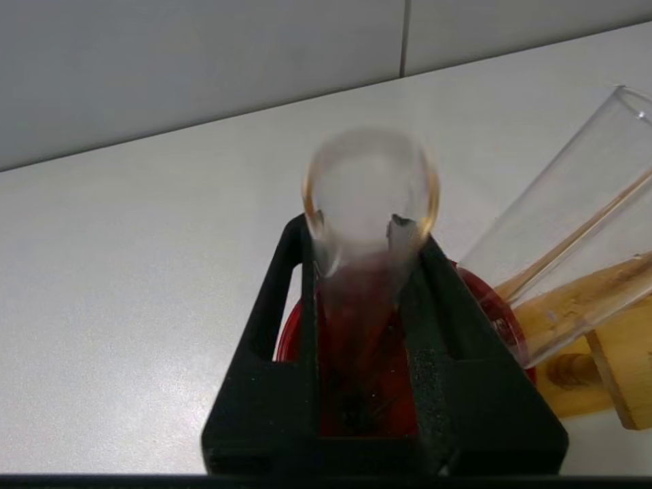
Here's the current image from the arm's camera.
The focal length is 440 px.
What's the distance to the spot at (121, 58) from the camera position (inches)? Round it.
approx. 9 inches
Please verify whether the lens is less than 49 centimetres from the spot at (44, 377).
yes
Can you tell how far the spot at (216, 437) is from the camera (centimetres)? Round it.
approx. 7 centimetres
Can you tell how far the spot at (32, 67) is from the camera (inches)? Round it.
approx. 9 inches
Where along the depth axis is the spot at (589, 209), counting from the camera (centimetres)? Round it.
approx. 25 centimetres
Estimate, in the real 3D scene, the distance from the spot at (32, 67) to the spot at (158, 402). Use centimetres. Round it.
approx. 19 centimetres
